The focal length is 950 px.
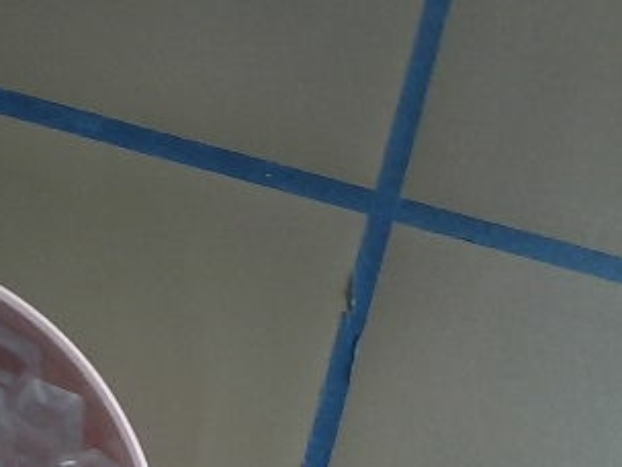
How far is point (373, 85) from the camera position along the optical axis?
38.6 cm

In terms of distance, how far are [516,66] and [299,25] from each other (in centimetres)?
8.9

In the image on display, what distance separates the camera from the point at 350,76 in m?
0.386

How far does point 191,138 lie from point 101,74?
0.144ft

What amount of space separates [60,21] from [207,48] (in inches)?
2.34

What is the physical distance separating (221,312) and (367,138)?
0.297 ft

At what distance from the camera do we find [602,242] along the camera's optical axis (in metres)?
0.390

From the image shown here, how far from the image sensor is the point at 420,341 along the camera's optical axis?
0.378 metres

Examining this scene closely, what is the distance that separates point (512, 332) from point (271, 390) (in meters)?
0.099

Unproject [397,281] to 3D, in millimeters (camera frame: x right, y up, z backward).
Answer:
(34, -19, -380)

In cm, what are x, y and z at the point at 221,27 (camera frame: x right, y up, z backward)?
(-3.6, 8.2, -38.2)

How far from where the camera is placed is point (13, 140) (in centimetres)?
36.9

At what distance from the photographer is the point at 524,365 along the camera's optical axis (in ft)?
1.252

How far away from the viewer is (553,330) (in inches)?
15.13

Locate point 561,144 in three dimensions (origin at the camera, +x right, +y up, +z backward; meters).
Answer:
(0.100, 0.035, -0.392)

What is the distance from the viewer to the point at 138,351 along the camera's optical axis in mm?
366

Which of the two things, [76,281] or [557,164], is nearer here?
[76,281]

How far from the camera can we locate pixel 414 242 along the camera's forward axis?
15.03 inches

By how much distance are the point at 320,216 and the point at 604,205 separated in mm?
114
